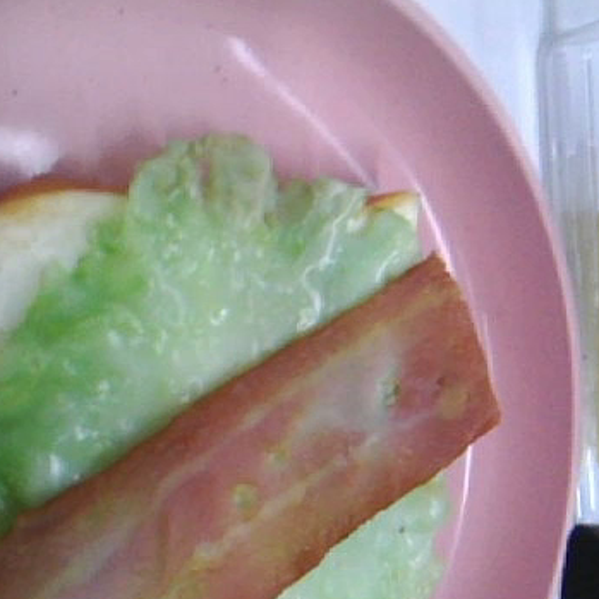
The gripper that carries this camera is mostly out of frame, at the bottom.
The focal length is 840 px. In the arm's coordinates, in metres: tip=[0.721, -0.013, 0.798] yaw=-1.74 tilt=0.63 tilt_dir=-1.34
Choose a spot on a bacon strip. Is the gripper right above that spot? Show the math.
Bacon strip: pixel (117, 586)
Spot straight below the gripper: (132, 530)
Offset right in the image ≈ -0.004 m
Offset up in the image ≈ -0.009 m
Image right, in the arm's axes = (cos(yaw), sin(yaw)) = (cos(-1.74), sin(-1.74)) = (-0.168, -0.986)
Image up, in the arm's axes = (-sin(yaw), cos(yaw)) = (0.986, -0.168)
Move = offset right × image right + offset up × image up = -0.004 × (-0.168, -0.986) + (-0.009) × (0.986, -0.168) = (-0.008, 0.005) m
New position = tip + move = (0.721, -0.013) + (-0.008, 0.005) = (0.713, -0.008) m
Distance to move = √((-0.008)² + 0.005²) = 0.009 m
Lined up (within 0.02 m)? 0.009 < 0.02, so yes
